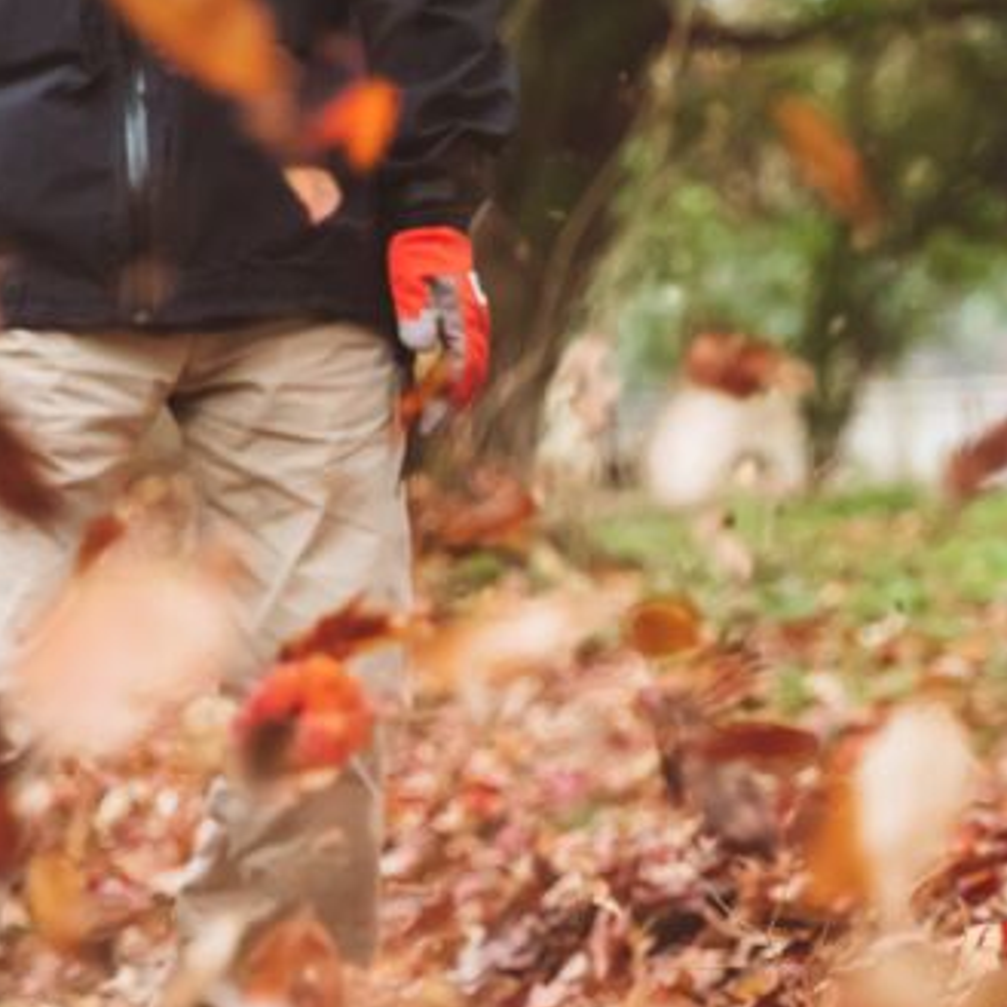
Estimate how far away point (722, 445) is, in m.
4.734
